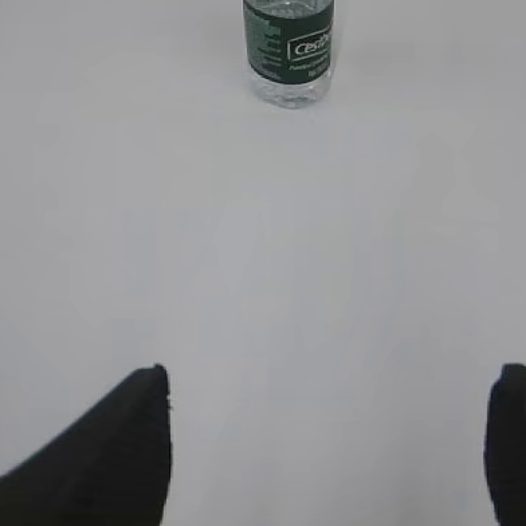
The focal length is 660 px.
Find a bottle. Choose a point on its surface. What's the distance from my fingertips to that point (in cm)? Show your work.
Where the fingertips would meet: at (324, 388), depth ~ 12.1 cm
Bottle: at (289, 31), depth ~ 41.1 cm
Ahead = object depth - fingertip depth = 41.1 - 12.1 = 29.0 cm
Right of the fingertips ~ -2.5 cm
Down from the fingertips ~ -16.2 cm
Total distance = sqrt(ahead**2 + right**2 + down**2) = sqrt(29.0**2 + (-2.5)**2 + (-16.2)**2) = 33.3 cm
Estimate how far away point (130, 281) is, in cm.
39.2
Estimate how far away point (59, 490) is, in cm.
7.9
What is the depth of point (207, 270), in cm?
39.8
